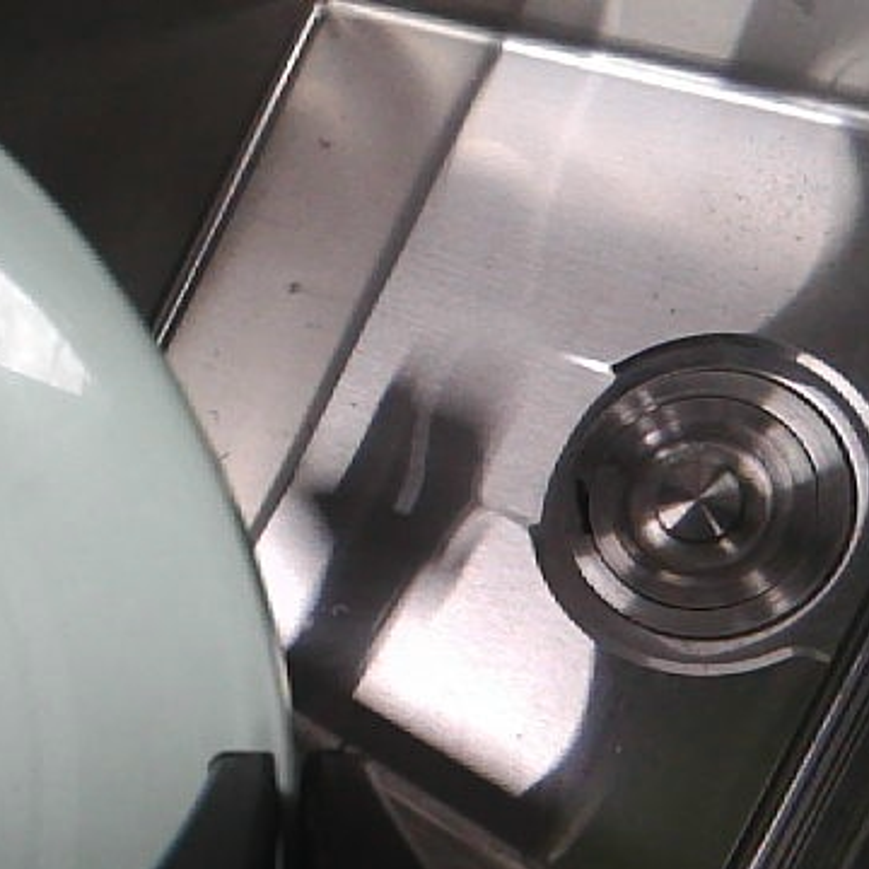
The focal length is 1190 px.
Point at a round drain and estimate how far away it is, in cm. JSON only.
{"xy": [706, 508], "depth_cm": 45.9}
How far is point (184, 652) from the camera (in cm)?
13.0
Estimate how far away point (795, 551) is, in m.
0.439
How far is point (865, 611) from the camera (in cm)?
28.5
